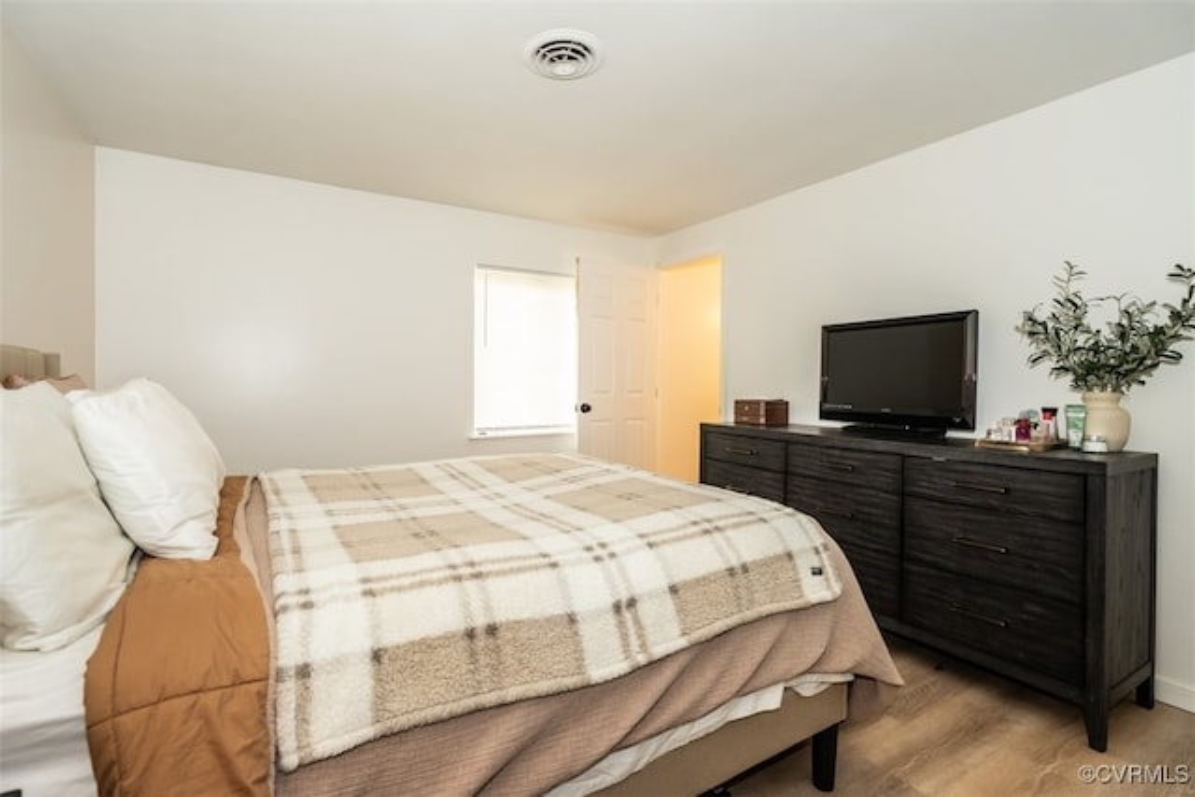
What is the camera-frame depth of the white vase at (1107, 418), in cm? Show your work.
Opposite edges: (1108, 391), (1108, 452)
True span across the line of sight: about 23.0 cm
Span in pixels = 452 - 391 = 61 px
Focal length: about 570 px
Depth = focal length * true span / span in pixels = 570 * 23.0 / 61 = 214.9 cm
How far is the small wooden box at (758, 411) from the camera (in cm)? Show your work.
Opposite edges: (733, 412), (789, 412)
True span across the line of sight: about 35.2 cm
Span in pixels = 789 - 733 = 56 px
Depth = focal length * true span / span in pixels = 570 * 35.2 / 56 = 358.3 cm
